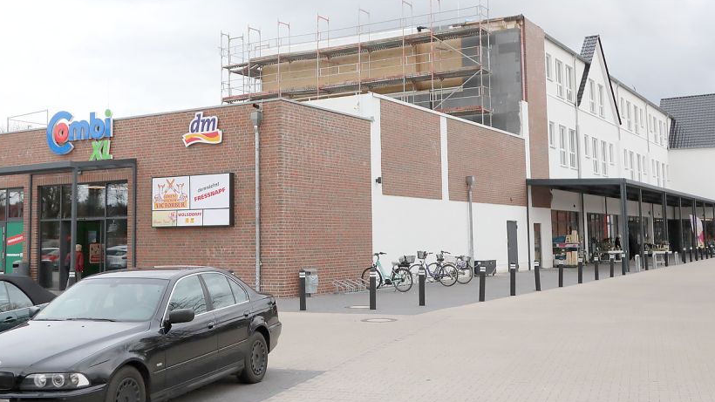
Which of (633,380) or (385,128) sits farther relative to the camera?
(385,128)

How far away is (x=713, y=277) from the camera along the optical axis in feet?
83.9

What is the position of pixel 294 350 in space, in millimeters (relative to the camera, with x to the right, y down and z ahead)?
(-931, 2194, 10511)

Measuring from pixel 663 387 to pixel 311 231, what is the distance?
12.7 m

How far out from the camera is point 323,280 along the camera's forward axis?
19.8 metres

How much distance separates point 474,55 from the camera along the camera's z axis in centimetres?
3331

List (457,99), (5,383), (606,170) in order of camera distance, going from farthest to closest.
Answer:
(606,170) > (457,99) > (5,383)

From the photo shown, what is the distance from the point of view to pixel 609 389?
7558 millimetres

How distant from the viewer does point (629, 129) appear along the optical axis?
48384 mm

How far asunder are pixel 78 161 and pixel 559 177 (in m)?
23.9

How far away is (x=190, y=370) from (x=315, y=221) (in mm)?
12738

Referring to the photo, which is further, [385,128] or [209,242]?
[385,128]

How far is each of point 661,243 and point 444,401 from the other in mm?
34751

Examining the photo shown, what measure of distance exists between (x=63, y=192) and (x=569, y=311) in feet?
51.9

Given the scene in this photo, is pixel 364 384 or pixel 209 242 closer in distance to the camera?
pixel 364 384

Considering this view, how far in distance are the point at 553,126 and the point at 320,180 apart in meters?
19.2

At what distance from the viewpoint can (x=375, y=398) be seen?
23.9ft

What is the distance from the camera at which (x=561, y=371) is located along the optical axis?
852 cm

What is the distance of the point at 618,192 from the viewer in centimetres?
3726

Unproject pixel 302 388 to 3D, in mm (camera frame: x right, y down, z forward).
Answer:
(-612, 2072, 7890)

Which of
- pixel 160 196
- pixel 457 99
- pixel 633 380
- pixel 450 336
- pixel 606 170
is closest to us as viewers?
pixel 633 380

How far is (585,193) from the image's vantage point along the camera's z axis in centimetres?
3774

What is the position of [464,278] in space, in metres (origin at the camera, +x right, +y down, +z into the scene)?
(3.65, 2.65, 24.49)
